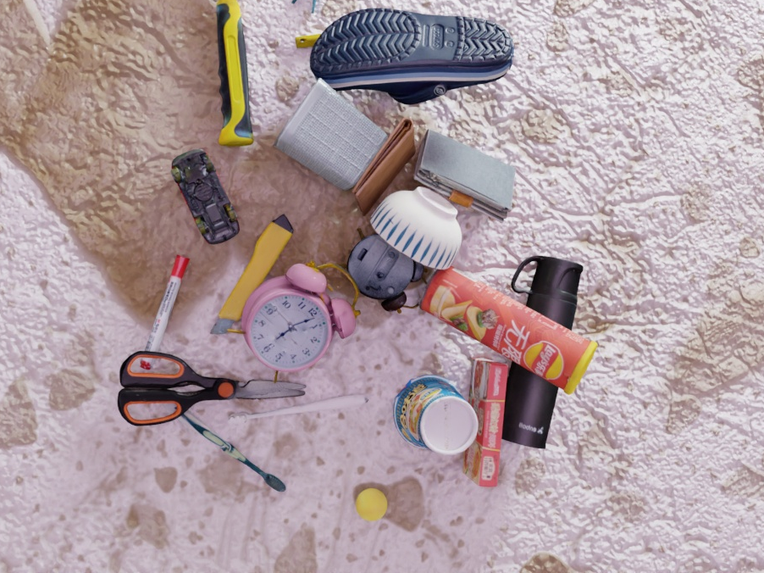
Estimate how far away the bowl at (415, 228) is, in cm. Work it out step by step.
Edges: (381, 201), (458, 251)
Real span parallel to the image plane: about 11.3 cm
Span in pixels = sqrt((458 - 381)^2 + (251 - 201)^2) = 92 px
Focal length: about 780 px
Distance = focal length * real span / span in pixels = 780 * 11.3 / 92 = 95.8 cm
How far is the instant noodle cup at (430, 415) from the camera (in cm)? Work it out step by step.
Edges: (393, 415), (477, 415)
Real span parallel to the image plane: about 10.4 cm
Span in pixels = 477 - 393 = 84 px
Distance = focal length * real span / span in pixels = 780 * 10.4 / 84 = 96.6 cm
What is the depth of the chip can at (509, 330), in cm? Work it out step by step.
Edges: (427, 286), (586, 370)
Real span parallel to the image plane: about 22.2 cm
Span in pixels = sqrt((586 - 427)^2 + (370 - 286)^2) = 180 px
Distance = focal length * real span / span in pixels = 780 * 22.2 / 180 = 96.2 cm
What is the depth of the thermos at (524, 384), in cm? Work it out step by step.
Edges: (550, 257), (518, 444)
Real span parallel to the image plane: about 24.8 cm
Span in pixels = sqrt((550 - 518)^2 + (444 - 257)^2) = 190 px
Distance = focal length * real span / span in pixels = 780 * 24.8 / 190 = 101.8 cm
